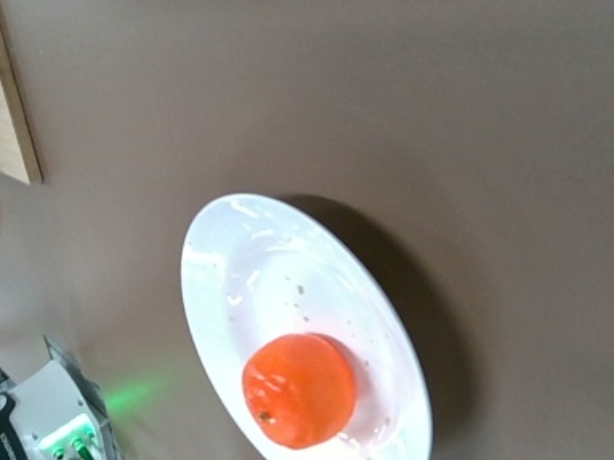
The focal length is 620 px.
**Vertically in the image, from the plate @ column 247, row 265 to the orange @ column 298, row 390: up or down?
a: up b: down**
b: down

**Would you say the orange @ column 298, row 390 is wider than 0.041 m?
a: No b: Yes**
b: Yes

